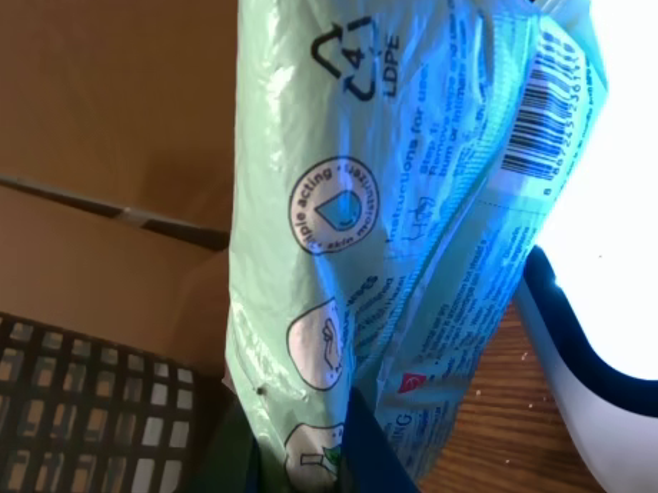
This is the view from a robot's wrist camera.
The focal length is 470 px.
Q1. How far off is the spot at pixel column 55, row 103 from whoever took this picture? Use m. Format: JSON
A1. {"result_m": 0.358}

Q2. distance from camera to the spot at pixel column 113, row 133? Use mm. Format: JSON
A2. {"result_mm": 406}

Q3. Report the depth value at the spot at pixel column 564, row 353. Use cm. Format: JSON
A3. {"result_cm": 9.8}

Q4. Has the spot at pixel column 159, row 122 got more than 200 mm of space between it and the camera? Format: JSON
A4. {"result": true}

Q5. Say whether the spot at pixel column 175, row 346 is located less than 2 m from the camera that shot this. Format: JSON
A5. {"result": true}

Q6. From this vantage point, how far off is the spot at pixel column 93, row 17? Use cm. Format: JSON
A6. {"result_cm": 24.4}

